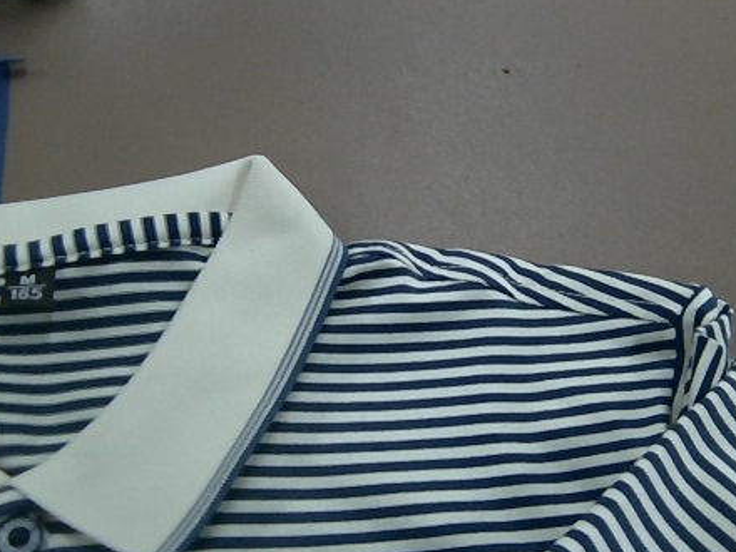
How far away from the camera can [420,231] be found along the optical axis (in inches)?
10.31

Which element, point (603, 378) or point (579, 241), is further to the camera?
point (579, 241)

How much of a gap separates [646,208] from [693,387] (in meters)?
0.072

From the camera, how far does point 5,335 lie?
23.2 cm

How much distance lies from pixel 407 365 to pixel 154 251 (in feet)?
0.279

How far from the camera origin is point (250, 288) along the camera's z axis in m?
0.235

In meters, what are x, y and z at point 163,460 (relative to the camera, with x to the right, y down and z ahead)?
(-0.055, 0.050, 0.211)

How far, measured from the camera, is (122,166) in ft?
0.880

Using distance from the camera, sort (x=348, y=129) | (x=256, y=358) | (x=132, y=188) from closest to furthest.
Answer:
(x=256, y=358)
(x=132, y=188)
(x=348, y=129)

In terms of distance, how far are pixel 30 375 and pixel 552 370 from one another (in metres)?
0.154

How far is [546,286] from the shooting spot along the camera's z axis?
24.9 centimetres

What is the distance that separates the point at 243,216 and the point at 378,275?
46mm

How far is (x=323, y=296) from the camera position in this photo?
233 mm

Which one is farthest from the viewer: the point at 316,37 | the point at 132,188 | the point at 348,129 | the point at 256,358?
the point at 316,37

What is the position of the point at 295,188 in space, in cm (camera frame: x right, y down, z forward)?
(-2.5, -3.0, 26.8)

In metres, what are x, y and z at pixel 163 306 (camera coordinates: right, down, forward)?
(-0.062, 0.009, 0.238)

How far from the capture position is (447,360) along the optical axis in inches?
9.27

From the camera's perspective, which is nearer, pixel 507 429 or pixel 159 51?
pixel 507 429

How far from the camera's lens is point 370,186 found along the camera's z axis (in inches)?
10.62

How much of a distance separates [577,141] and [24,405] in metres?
0.204

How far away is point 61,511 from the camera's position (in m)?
0.203

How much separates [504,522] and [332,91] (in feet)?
0.541

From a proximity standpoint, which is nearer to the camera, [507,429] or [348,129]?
[507,429]
